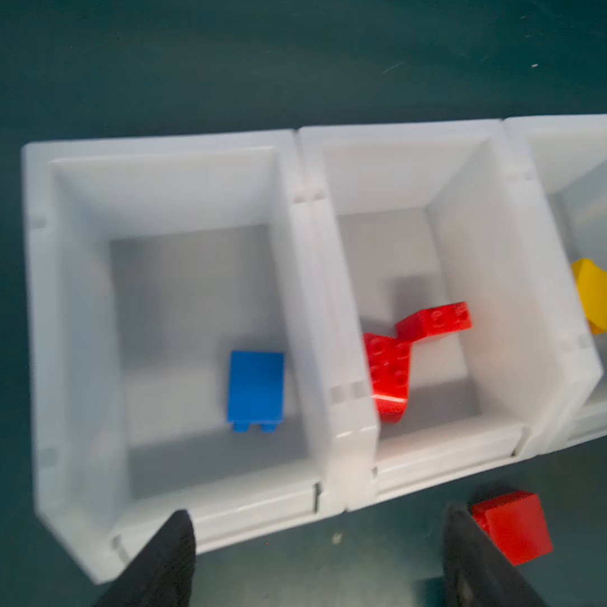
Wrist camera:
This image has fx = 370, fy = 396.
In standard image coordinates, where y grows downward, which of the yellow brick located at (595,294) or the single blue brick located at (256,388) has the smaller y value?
the yellow brick
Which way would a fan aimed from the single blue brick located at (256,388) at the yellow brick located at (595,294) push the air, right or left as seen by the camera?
right
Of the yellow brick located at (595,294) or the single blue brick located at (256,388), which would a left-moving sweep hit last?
the single blue brick
